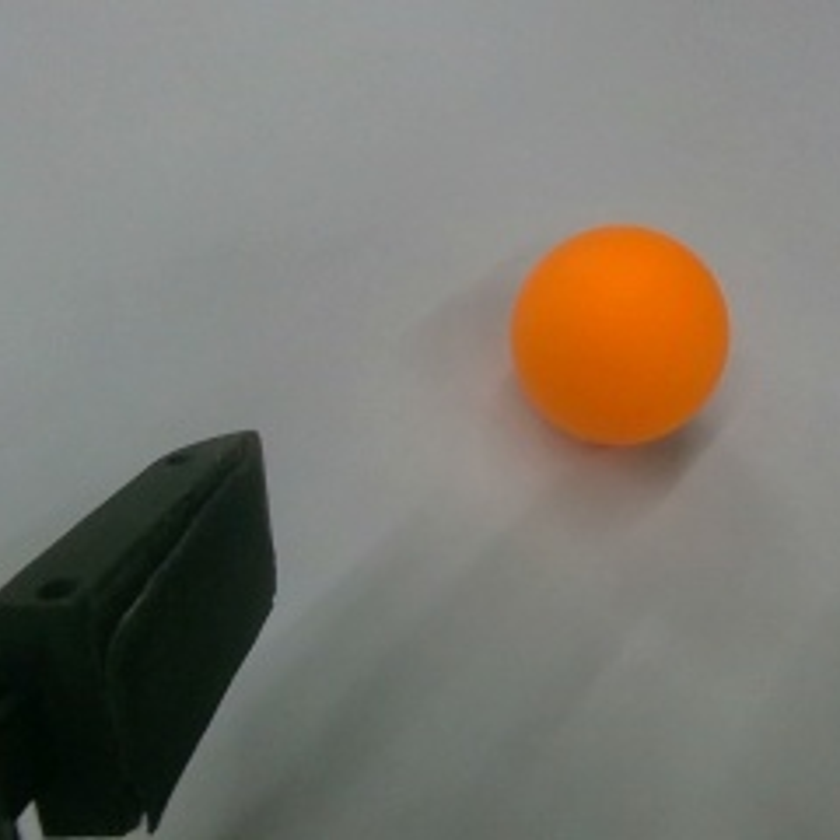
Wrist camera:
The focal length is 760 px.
In camera coordinates, the orange ball at pixel 621,309 has a depth of 12.4 centimetres.
Width-wise, the orange ball at pixel 621,309 comes in at 3.7 centimetres.
